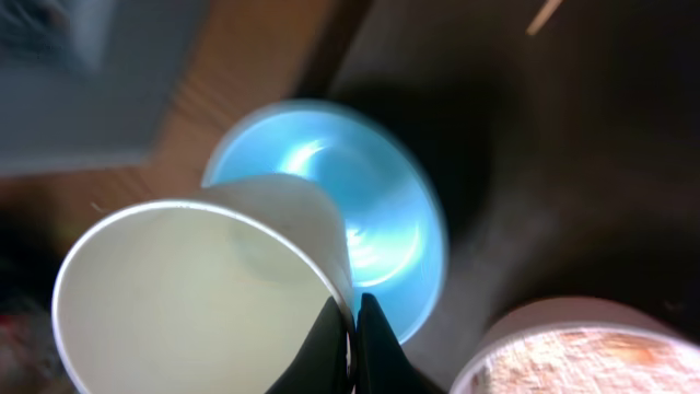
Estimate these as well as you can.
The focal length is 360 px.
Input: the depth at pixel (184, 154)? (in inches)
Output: 9.4
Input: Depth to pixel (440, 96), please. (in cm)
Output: 17.3
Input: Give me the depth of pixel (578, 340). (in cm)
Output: 17.2
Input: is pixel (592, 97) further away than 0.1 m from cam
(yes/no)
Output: yes
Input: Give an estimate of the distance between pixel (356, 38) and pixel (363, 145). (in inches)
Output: 2.2
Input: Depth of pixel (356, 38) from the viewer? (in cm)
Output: 18.1
